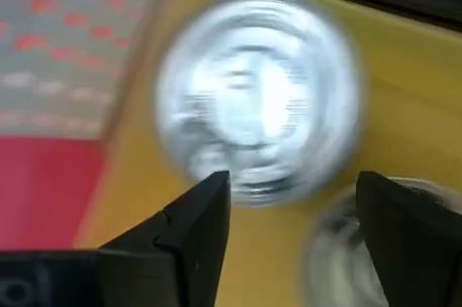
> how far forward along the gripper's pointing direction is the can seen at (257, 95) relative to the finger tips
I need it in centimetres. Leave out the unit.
1.9
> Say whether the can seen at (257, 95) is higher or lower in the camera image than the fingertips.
higher
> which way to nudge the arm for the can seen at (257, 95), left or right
left
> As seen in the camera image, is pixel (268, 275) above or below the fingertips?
below
